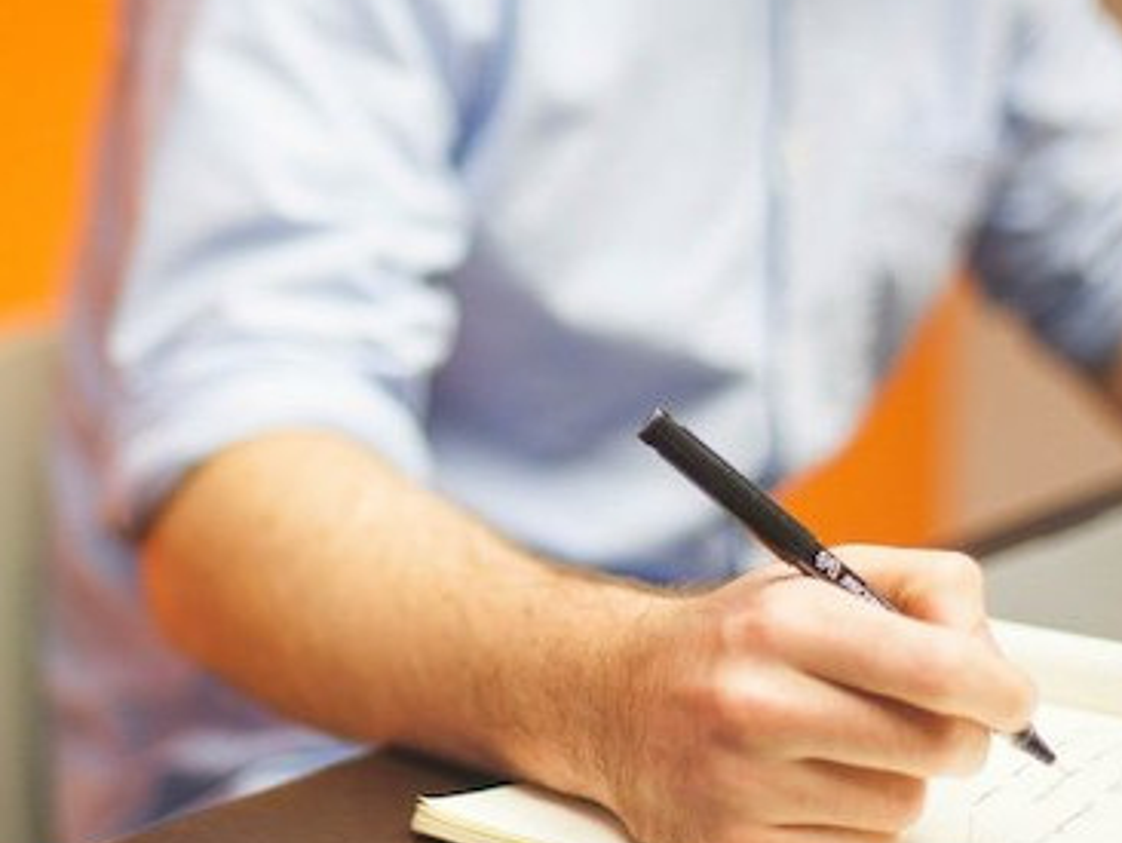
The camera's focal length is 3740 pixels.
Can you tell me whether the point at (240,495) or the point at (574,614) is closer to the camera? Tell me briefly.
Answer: Should be the point at (574,614).
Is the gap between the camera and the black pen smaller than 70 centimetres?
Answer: No.
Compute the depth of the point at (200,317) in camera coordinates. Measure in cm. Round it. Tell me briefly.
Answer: Somewhere near 118 centimetres.
